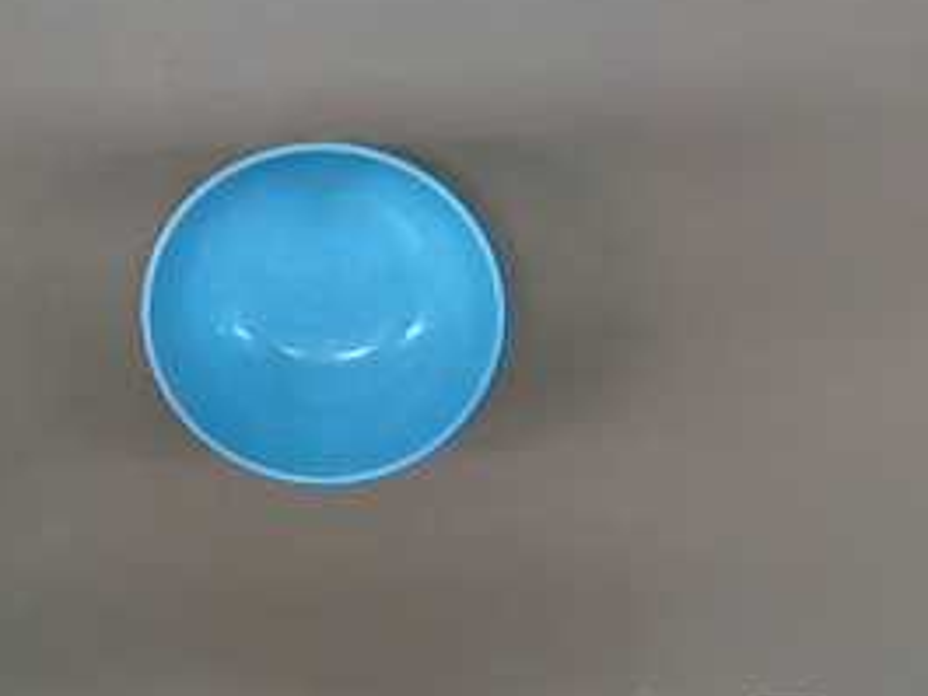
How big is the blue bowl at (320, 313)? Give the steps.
Real size ≈ 13.5 cm
Edges: (141, 314), (502, 314)
Apparent size = 502 - 141 = 361 px
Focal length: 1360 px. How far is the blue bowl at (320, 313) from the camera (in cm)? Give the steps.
Depth = focal length × real size / apparent size = 1360 × 13.5 / 361 = 50.9 cm
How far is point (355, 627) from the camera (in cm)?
59.5
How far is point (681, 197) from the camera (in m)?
0.551
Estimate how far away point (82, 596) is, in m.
0.586
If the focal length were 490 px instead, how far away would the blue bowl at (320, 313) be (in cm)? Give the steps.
Depth = focal length × real size / apparent size = 490 × 13.5 / 361 = 18.3 cm
